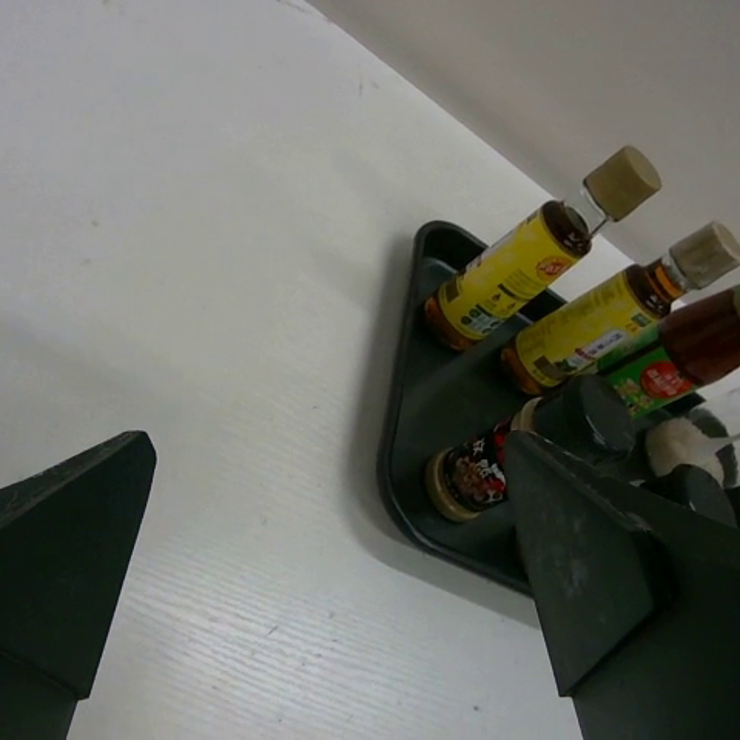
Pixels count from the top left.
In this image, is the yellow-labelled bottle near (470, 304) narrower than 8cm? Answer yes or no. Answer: yes
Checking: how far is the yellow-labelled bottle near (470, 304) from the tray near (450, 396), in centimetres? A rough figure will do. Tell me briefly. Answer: The distance is about 6cm.
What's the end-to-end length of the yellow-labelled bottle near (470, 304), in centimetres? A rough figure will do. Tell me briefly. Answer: About 15cm.
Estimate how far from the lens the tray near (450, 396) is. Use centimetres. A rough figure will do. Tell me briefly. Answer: 37cm.
